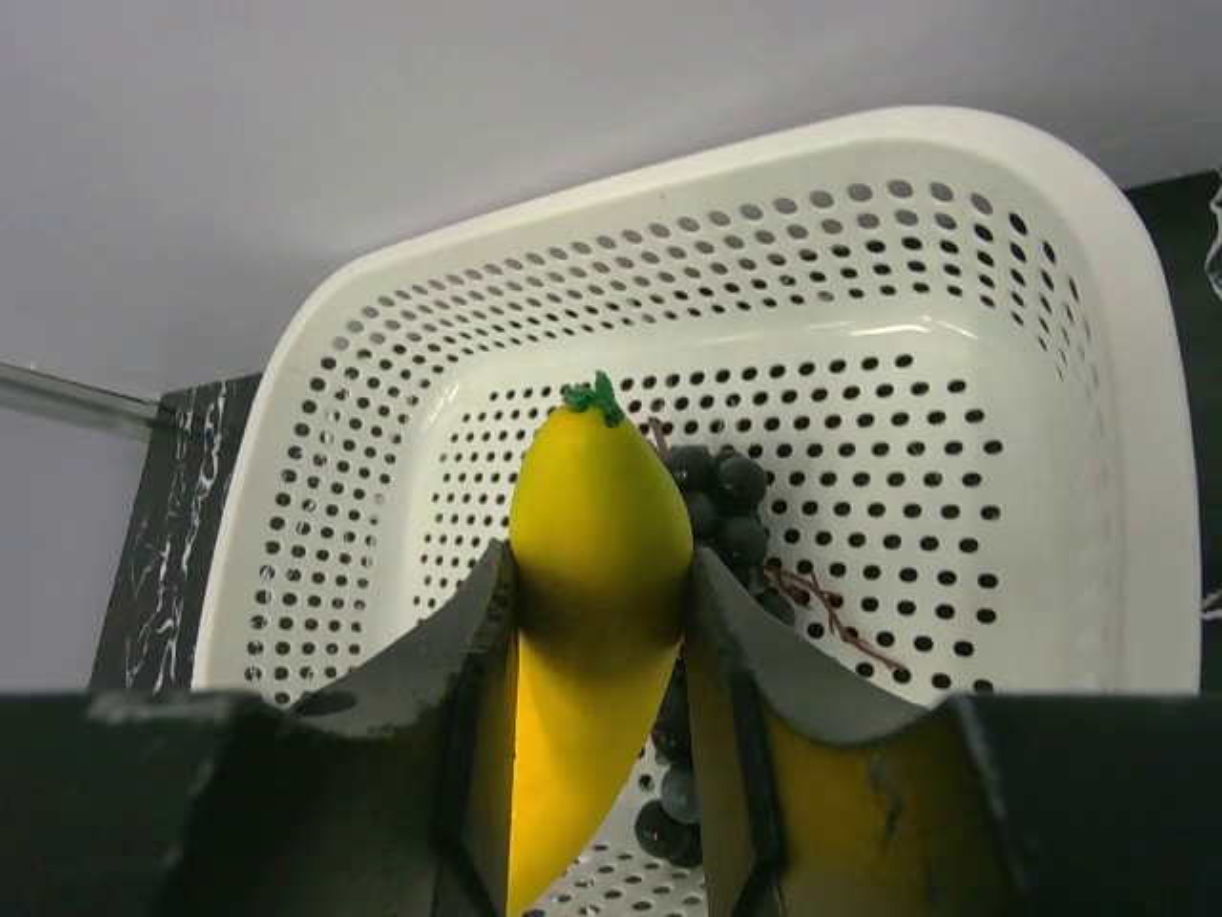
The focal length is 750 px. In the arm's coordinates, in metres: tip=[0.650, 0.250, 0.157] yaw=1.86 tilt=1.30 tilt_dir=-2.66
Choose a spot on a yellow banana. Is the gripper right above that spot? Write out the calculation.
Yellow banana: pixel (583, 633)
Where the gripper would land: (609, 564)
Gap right in the picture ~ 0.006 m (measured parallel to the ground, though from here the point appears left of the landing spot)
Gap up in the picture ~ -0.016 m
Picture right, in the arm's axes = (cos(yaw), sin(yaw)) = (cos(1.86), sin(1.86)) = (-0.285, 0.958)
Picture up, in the arm's axes = (-sin(yaw), cos(yaw)) = (-0.958, -0.285)
Move = gap right * picture right + gap up * picture up = 0.006 * (-0.285, 0.958) + (-0.016) * (-0.958, -0.285) = (0.014, 0.010) m
New position = tip + move = (0.650, 0.250) + (0.014, 0.010) = (0.664, 0.260) m
Length of the move = sqrt(0.014**2 + 0.010**2) = 0.017 m
Lined up (within 0.02 m)? 0.017 < 0.02, so yes
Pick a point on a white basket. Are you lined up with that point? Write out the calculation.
White basket: pixel (1070, 575)
Where the gripper would land: (609, 564)
Gap right in the picture ~ 0.070 m
Gap up in the picture ~ 0.011 m
Picture right, in the arm's axes = (cos(yaw), sin(yaw)) = (cos(1.86), sin(1.86)) = (-0.285, 0.958)
Picture up, in the arm's axes = (-sin(yaw), cos(yaw)) = (-0.958, -0.285)
Move = gap right * picture right + gap up * picture up = 0.070 * (-0.285, 0.958) + 0.011 * (-0.958, -0.285) = (-0.030, 0.064) m
New position = tip + move = (0.650, 0.250) + (-0.030, 0.064) = (0.620, 0.314) m
Length of the move = sqrt((-0.030)**2 + 0.064**2) = 0.071 m
Lined up (within 0.02 m)? 0.071 >= 0.02, so no
